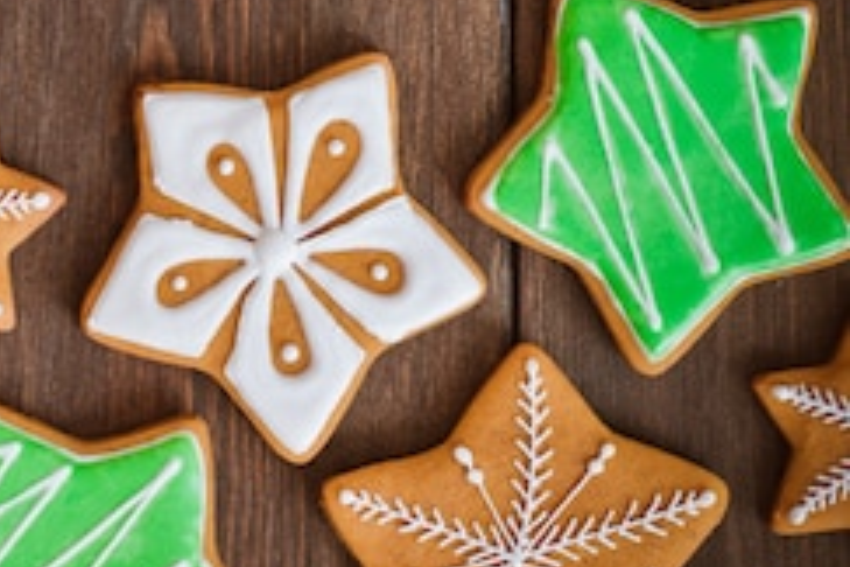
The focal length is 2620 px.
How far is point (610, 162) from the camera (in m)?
0.518
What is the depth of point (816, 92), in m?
0.528
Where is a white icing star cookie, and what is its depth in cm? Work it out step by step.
Position in the image: (278, 246)
Edge pixels: (274, 446), (281, 89)
Size in the image = sqrt((281 - 274)**2 + (446 - 89)**2) = 357 px
Real size ~ 7.0 cm
Depth = focal length * real size / size in the image = 2620 * 7.0 / 357 = 51.4 cm
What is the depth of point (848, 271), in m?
0.526
